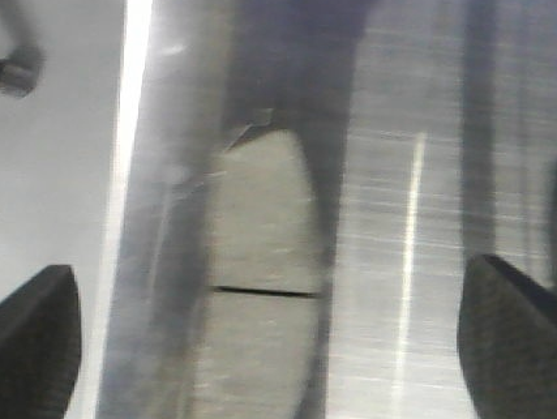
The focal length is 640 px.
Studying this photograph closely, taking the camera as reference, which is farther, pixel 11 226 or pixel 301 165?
pixel 11 226

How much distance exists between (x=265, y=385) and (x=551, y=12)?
151 millimetres

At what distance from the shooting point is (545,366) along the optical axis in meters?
0.089

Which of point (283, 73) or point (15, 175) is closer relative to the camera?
point (283, 73)

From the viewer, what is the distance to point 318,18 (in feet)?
0.681

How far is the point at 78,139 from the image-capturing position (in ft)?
3.230

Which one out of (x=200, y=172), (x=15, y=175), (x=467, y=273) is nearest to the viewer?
(x=467, y=273)

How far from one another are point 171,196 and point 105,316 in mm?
42

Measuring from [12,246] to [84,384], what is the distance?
0.848 meters

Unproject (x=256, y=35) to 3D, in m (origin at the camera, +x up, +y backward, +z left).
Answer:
(0.057, -0.206, 0.007)

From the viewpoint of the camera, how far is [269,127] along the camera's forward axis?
0.672ft

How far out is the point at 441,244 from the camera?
0.208 m

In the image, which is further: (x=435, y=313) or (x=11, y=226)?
(x=11, y=226)

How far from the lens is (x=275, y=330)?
199mm

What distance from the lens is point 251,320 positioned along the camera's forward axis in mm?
198

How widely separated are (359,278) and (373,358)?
0.024 meters

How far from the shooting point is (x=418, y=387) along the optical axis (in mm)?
207

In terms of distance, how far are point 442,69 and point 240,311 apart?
0.330ft

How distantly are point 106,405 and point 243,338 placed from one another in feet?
0.152

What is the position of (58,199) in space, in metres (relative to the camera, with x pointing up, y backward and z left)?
(0.016, -0.983, 0.333)

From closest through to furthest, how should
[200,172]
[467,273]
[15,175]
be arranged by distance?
[467,273]
[200,172]
[15,175]

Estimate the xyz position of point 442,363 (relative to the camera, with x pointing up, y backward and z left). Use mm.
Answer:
(-47, -208, -51)

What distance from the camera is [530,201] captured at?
21.0 centimetres
